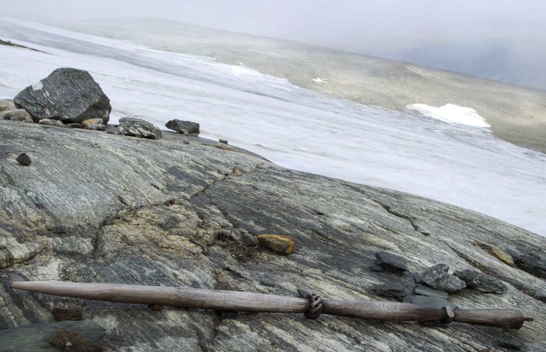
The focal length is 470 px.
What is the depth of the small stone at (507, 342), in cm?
469.9
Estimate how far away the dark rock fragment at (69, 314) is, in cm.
377.0
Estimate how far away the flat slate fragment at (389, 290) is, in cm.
517.6
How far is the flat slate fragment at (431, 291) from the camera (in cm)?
532.8
